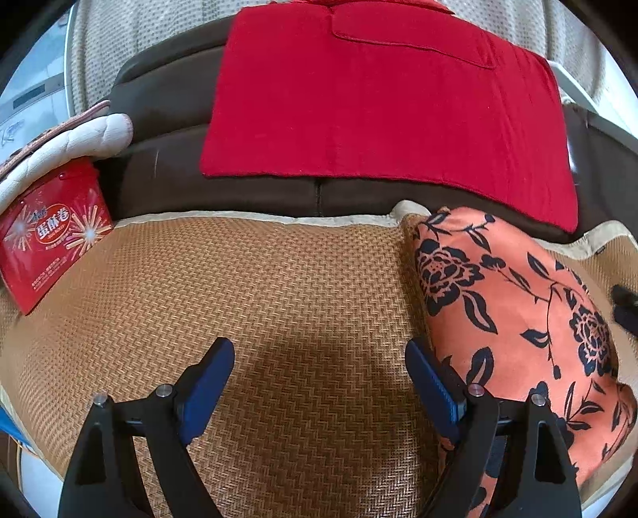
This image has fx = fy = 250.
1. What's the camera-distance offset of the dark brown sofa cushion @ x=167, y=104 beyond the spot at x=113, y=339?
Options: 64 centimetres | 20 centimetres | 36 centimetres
20 centimetres
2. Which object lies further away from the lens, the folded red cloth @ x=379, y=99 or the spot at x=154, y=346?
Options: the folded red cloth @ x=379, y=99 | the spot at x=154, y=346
the folded red cloth @ x=379, y=99
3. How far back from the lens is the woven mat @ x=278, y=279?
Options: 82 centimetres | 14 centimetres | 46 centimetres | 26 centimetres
26 centimetres
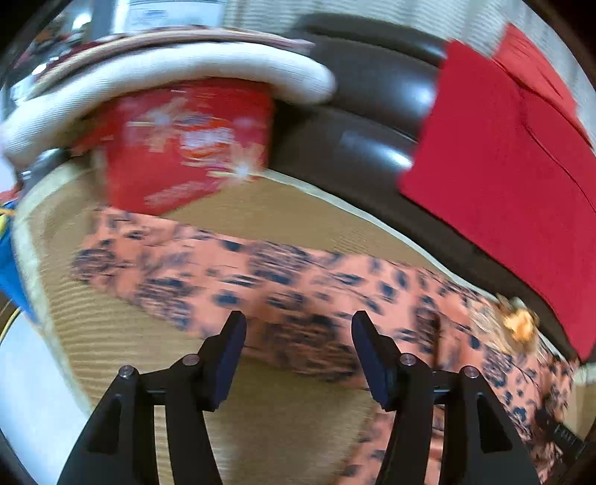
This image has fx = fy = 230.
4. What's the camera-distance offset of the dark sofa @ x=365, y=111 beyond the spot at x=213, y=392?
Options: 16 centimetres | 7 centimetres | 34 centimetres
34 centimetres
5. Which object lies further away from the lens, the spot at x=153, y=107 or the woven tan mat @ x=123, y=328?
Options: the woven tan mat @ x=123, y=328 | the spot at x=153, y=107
the spot at x=153, y=107
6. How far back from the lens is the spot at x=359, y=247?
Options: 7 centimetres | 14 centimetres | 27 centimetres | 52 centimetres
27 centimetres
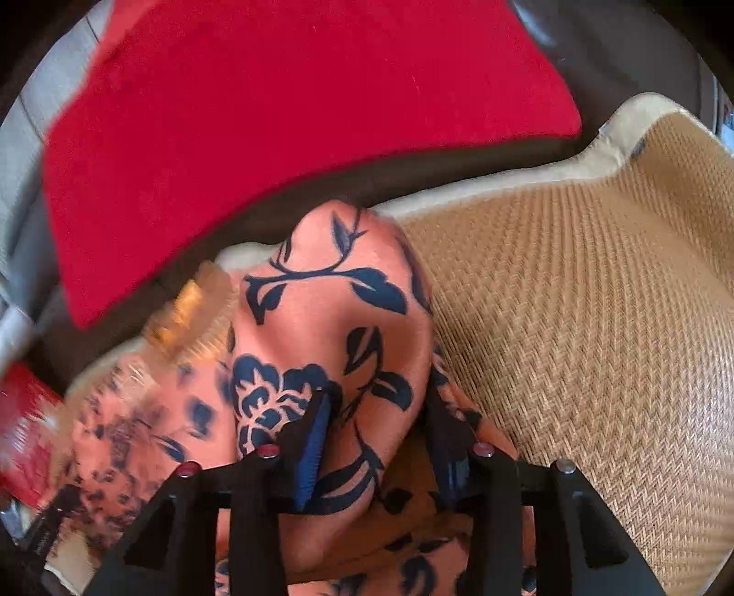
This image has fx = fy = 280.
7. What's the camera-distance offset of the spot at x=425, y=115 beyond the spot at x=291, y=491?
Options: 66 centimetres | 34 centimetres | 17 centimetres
17 centimetres
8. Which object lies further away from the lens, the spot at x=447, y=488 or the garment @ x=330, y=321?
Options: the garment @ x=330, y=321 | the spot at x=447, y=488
the garment @ x=330, y=321
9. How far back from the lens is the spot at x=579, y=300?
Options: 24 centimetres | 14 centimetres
14 centimetres
